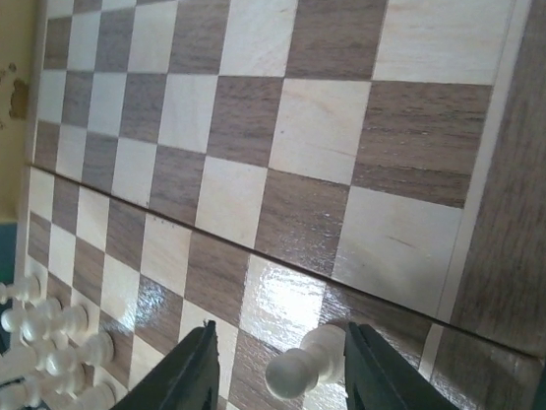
Q1. Okay, the point at (417, 186) versus the point at (42, 273): which one's closer to the camera? Reply in plain English.
A1. Of the point at (417, 186) and the point at (42, 273), the shallower in depth is the point at (417, 186).

Q2. What is the depth value of the point at (396, 215)? Roughly is fine. Reply in plain English.
A2. From the viewpoint of this photo, the point at (396, 215) is 10 centimeters away.

Q3. Need to know if the point at (510, 180) is further from the camera than the point at (97, 62).
A3. no

Q4. Estimate the camera's range to the point at (364, 55). Roughly is fine. Reply in plain English.
A4. In this image, the depth of the point at (364, 55) is roughly 11 centimeters.

Q5. What distance is there between the point at (364, 55) and the point at (510, 180)? Roughly is fine. Reply in plain English.
A5. Straight-line distance, the point at (364, 55) to the point at (510, 180): 5 centimeters.

